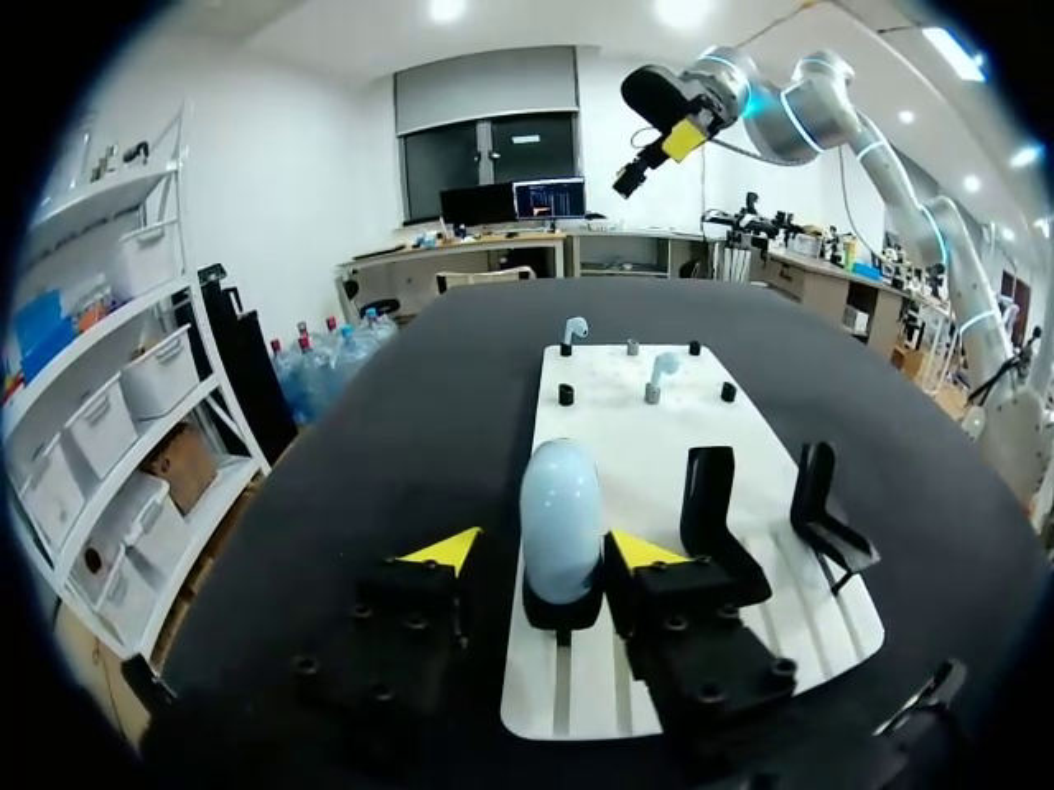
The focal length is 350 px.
What depth does the camera see the pale blue earbud case @ <560, 502> at? Report lengths in inches.
Answer: 4
What does the pale blue earbud case @ <560, 502> measure across? Report lengths in inches.
Answer: 1
